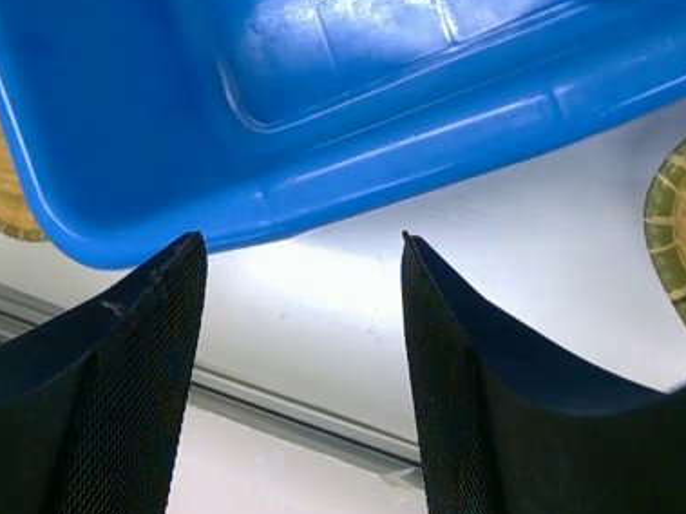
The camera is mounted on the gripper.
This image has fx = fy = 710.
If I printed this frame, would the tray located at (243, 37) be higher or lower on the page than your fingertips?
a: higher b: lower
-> a
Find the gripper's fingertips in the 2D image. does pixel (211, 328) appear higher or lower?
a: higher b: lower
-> b
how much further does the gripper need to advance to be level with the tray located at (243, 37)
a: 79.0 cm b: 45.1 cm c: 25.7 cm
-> c
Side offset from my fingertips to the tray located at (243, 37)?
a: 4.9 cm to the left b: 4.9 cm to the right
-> a
